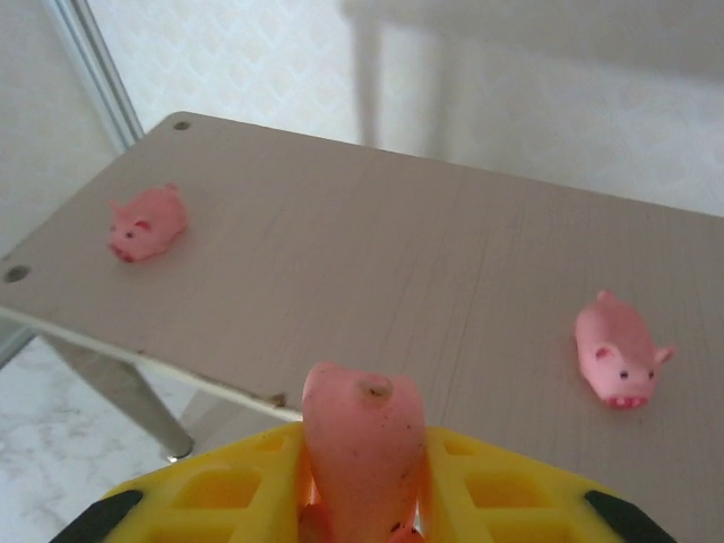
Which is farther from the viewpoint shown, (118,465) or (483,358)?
(118,465)

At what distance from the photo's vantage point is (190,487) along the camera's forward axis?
6.7 centimetres

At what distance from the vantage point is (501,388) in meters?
0.199

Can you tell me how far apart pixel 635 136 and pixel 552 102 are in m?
0.084

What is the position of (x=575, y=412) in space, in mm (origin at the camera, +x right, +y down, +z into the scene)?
(93, 59, 192)

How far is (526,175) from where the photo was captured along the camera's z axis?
50.3 cm

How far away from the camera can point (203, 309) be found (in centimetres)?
23.1

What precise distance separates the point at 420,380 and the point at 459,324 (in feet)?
0.124

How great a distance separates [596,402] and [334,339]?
0.399ft

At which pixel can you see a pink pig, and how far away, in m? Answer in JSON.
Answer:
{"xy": [360, 436], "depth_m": 0.080}

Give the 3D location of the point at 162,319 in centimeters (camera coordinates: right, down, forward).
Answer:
(-10.2, 2.3, 22.7)

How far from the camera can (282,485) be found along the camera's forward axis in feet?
0.214

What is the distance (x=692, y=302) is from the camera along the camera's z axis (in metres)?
0.228

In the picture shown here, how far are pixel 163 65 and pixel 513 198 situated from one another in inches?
21.74

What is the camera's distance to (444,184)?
29.3cm

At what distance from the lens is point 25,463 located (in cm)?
51.8

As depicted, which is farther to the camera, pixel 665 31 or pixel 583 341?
pixel 665 31

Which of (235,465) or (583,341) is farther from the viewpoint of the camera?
(583,341)
